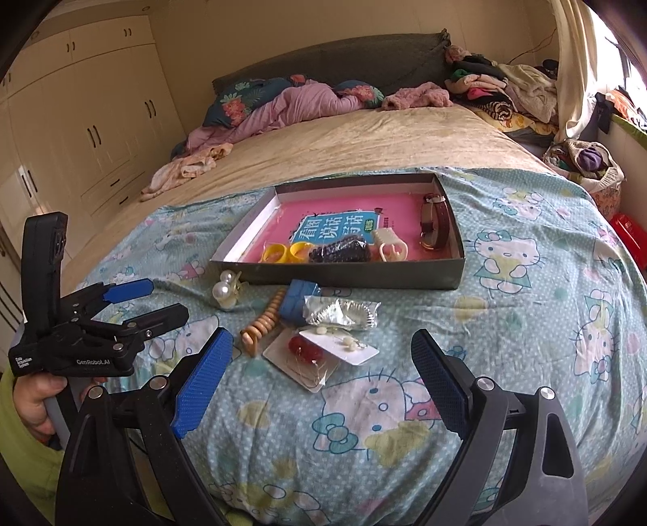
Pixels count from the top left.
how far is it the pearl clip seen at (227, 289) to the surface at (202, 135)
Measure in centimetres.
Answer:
approximately 144.3 centimetres
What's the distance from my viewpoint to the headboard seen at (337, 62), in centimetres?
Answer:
approximately 148.3 centimetres
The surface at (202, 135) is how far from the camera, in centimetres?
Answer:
approximately 126.6 centimetres
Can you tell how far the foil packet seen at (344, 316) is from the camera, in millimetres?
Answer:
approximately 220 millimetres
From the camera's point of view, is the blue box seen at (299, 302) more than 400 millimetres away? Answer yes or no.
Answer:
no
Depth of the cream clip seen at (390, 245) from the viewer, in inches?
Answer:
approximately 9.1 inches
